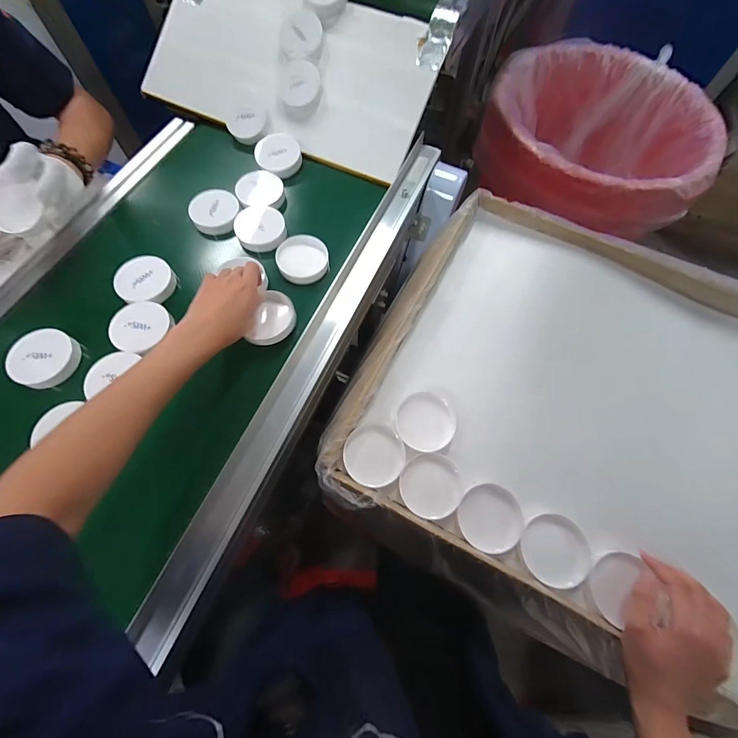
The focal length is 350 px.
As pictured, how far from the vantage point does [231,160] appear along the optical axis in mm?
658

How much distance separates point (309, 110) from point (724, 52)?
1.602 metres

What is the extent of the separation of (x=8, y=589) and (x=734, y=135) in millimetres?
2190

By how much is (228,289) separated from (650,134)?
1.308 metres

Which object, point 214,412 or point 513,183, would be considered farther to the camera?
point 513,183

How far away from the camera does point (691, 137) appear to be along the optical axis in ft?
3.104

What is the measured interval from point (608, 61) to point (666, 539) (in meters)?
1.307

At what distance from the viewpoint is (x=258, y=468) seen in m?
0.426

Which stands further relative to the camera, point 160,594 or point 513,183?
point 513,183

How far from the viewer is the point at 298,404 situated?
1.497 feet

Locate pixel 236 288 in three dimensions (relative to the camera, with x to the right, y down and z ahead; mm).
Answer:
(-169, -103, 442)

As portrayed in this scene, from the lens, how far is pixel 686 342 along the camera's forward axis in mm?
465

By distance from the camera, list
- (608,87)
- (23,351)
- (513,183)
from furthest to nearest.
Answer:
1. (608,87)
2. (513,183)
3. (23,351)

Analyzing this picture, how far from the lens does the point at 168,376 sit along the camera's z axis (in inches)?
14.06

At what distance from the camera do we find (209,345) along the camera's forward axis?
40.8 cm

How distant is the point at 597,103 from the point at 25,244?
5.112ft

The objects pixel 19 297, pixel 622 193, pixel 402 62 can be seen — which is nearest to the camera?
pixel 19 297

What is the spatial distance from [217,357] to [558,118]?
1.329 meters

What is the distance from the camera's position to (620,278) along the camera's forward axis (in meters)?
0.487

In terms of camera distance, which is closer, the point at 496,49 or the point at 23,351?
the point at 23,351

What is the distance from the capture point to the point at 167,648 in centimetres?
35.1

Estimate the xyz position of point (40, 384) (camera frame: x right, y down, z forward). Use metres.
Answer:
(-0.431, 0.021, 0.457)

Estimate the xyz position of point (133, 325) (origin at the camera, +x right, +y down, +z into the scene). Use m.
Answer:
(-0.321, -0.060, 0.475)
